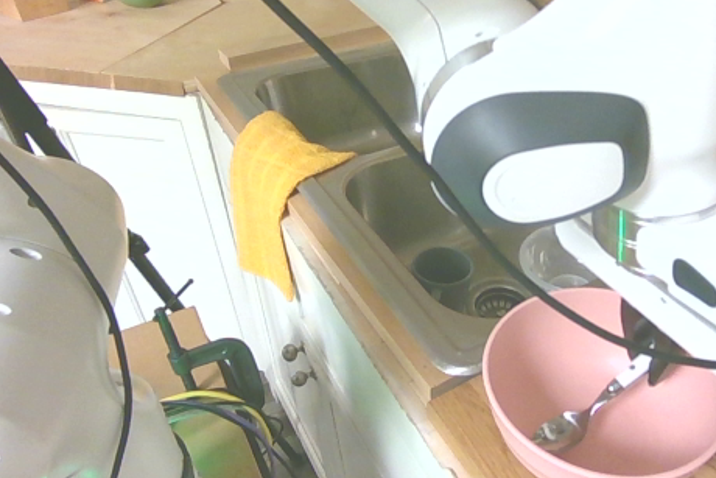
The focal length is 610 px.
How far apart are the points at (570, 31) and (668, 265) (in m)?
0.148
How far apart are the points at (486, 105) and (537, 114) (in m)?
0.024
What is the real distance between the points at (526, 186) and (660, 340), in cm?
21.7
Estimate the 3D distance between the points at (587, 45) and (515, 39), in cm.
3.7
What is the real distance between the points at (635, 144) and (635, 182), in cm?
2.3
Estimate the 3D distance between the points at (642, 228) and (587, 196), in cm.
6.5
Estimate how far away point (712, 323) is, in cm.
36.9
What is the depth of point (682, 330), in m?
0.398
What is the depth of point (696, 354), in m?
0.396
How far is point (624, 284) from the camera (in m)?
0.438
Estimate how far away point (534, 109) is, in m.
0.277
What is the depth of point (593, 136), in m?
0.279
